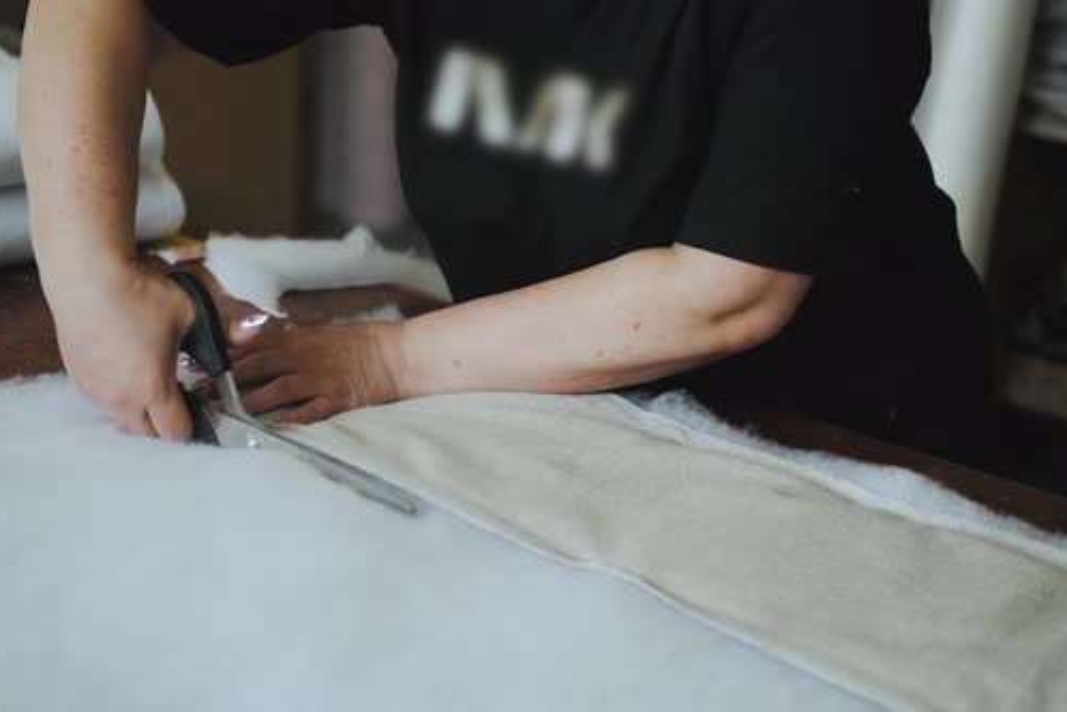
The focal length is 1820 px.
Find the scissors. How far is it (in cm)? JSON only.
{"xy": [251, 427], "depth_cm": 110.5}
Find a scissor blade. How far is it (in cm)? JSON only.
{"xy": [313, 457], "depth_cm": 108.0}
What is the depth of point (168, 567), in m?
0.971
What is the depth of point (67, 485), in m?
1.044
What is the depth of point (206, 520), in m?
1.007
